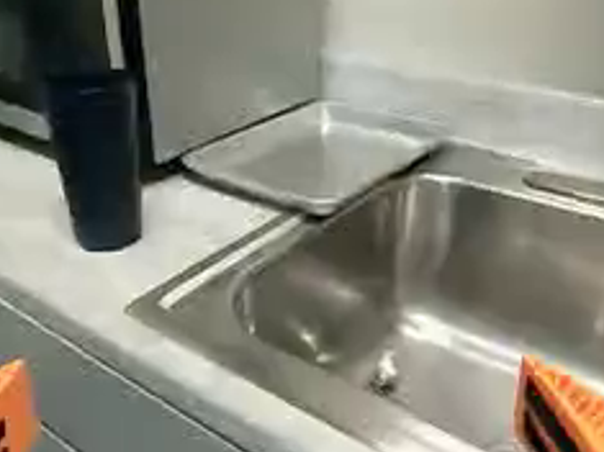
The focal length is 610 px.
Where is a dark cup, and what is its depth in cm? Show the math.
Location: (88, 106)
Endpoints: (61, 165), (138, 159)
Size in pixels = sqrt((138 - 61)^2 + (165 - 159)^2) = 77 px
Physical size: about 7.0 cm
Distance = focal length * physical size / size in pixels = 610 * 7.0 / 77 = 55.5 cm
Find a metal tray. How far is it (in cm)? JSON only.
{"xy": [317, 157], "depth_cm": 82.4}
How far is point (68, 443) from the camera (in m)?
0.653
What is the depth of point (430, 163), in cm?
81.6
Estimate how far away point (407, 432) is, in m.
0.404
